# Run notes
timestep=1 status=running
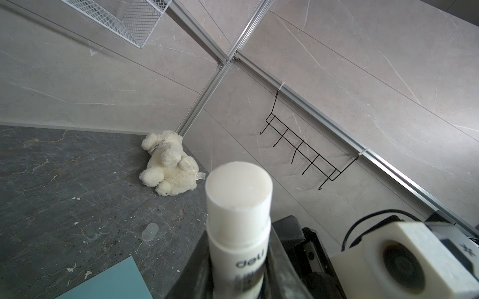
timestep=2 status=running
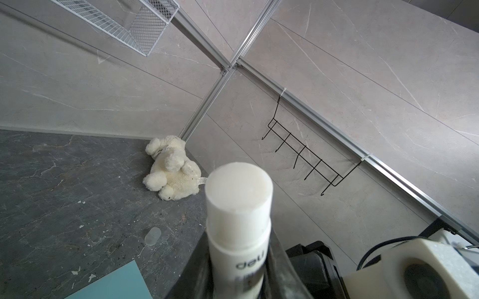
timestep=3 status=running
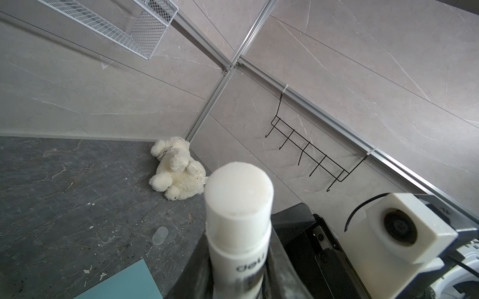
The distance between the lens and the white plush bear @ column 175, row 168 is 47.0 centimeters.
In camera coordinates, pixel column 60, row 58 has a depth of 37.0 centimeters.
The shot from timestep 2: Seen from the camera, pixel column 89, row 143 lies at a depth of 46.5 centimeters.
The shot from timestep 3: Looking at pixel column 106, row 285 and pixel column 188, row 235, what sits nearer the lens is pixel column 106, row 285.
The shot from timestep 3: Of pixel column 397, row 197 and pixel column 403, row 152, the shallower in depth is pixel column 397, row 197.
